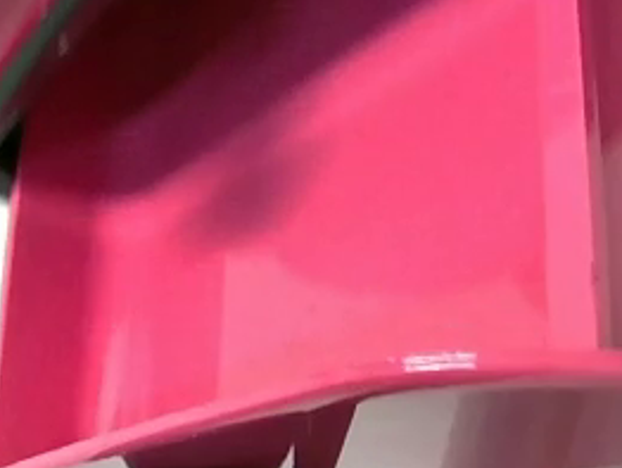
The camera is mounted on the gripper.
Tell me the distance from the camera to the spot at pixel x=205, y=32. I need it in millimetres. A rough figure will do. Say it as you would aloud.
two hundred nineteen millimetres
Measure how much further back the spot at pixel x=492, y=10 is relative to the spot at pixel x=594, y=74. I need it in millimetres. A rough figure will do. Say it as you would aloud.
fifty-two millimetres
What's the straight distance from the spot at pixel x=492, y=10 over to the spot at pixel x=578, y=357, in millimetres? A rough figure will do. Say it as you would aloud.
seventy-eight millimetres
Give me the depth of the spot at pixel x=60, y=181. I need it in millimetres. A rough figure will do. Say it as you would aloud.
two hundred thirty-eight millimetres
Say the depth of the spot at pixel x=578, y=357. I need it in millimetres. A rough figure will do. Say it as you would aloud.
eighty-five millimetres
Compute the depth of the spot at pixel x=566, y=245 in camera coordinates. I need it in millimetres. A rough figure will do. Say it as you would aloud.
ninety-two millimetres
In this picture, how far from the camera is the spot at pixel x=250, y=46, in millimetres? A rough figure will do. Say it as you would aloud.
two hundred four millimetres
